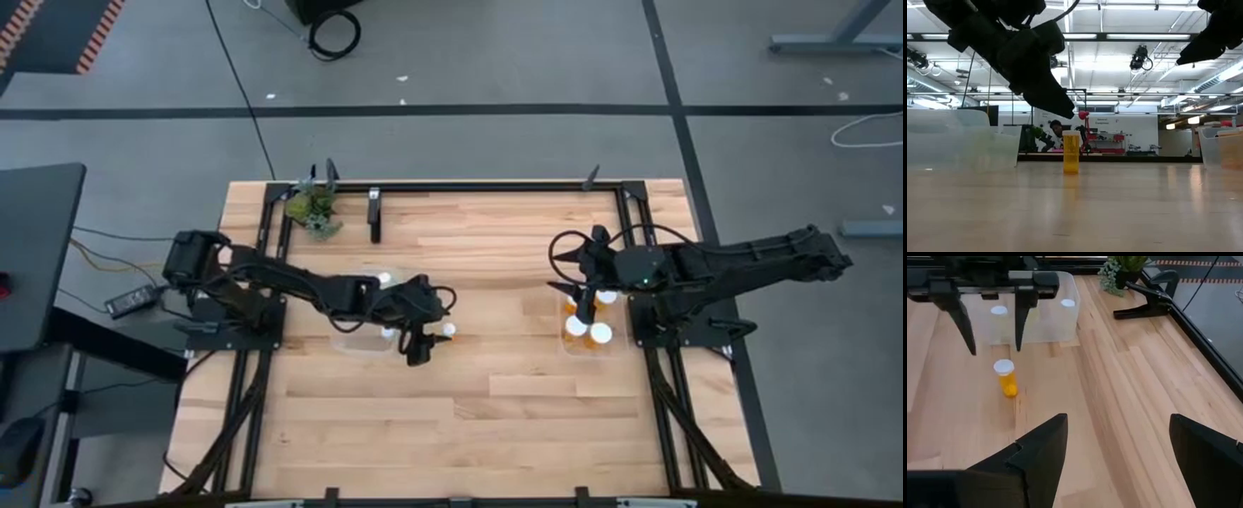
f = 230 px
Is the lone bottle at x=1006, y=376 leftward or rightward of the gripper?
Should be left.
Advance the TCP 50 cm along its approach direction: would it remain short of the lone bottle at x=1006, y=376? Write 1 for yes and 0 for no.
0
